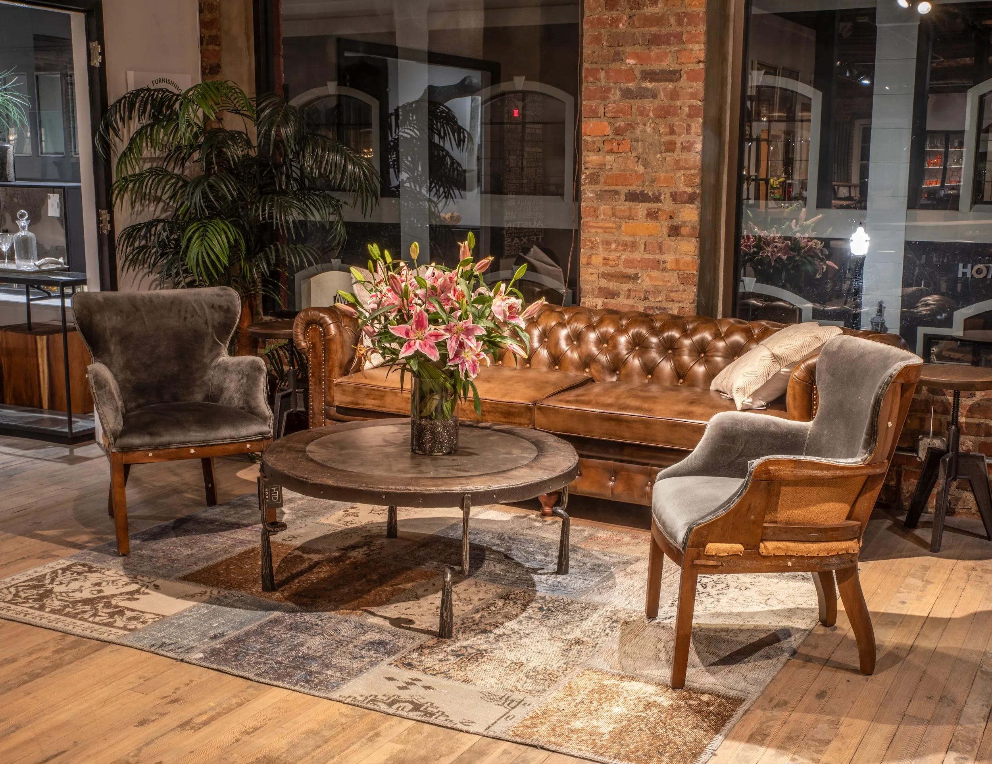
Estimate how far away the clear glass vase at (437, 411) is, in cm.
360.5
